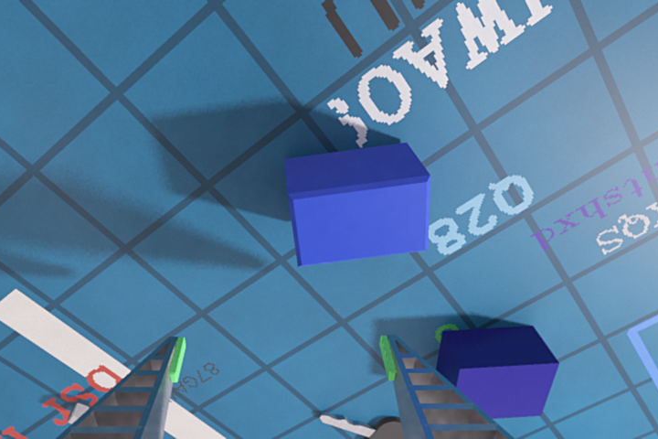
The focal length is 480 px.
> With respect to the gripper, is point x=11, y=115 located on the left or on the right?
left
> How far does the arm still need to advance before the fingertips are even with the block at pixel x=499, y=369? No need to be exact. Don't use digits.
one centimetre
> Does the hand's line of travel pass the block at pixel x=499, y=369 at a distance of 4 centimetres or less? Reply YES or NO.
NO
> How much distance separates the camera from the block at pixel x=358, y=204? No need to be exact. Don't use digits.
fourteen centimetres
> left or right of the gripper, the block at pixel x=358, y=204?
right
> how should u move the fingers to reach the key (side, height, depth)
No need to be exact. Don't use digits.
right by four centimetres, down by nine centimetres and forward by three centimetres
